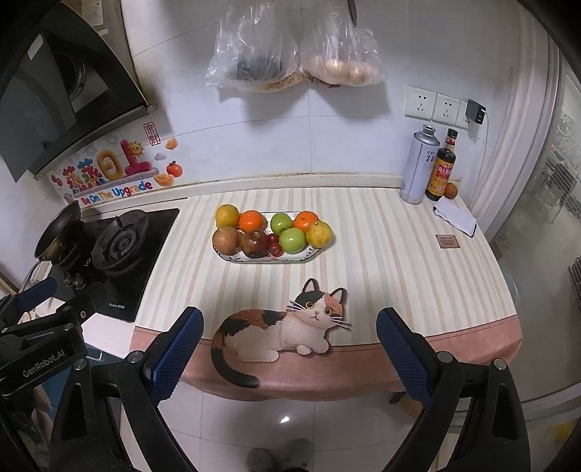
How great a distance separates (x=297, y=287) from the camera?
47.7cm

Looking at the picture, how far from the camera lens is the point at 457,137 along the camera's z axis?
1.601 ft

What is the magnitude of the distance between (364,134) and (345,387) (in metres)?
0.612

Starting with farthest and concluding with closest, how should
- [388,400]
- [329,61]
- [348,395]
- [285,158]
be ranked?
[388,400]
[285,158]
[348,395]
[329,61]

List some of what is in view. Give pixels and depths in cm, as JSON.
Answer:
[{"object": "sauce bottle", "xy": [440, 171], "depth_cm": 53.3}, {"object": "striped cloth", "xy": [381, 261], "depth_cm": 49.6}, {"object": "cat mat", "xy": [280, 332], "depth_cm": 41.5}]

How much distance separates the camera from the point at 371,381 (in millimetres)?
336

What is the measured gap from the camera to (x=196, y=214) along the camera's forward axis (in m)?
0.658

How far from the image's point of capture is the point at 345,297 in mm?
450

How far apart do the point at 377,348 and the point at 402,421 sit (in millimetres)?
906

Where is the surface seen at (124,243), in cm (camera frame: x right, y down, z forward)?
(-53.6, -1.1, 58.9)

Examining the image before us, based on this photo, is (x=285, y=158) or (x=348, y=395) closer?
(x=348, y=395)

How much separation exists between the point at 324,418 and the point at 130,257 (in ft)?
3.532

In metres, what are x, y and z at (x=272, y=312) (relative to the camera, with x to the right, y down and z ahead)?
(-0.034, 0.134, 0.446)

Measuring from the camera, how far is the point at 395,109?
1.539 ft

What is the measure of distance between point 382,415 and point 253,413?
2.152 ft

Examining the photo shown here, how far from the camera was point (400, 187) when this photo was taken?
661 millimetres

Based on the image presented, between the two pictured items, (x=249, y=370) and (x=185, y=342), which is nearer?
(x=185, y=342)

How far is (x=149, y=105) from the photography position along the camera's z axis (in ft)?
1.312
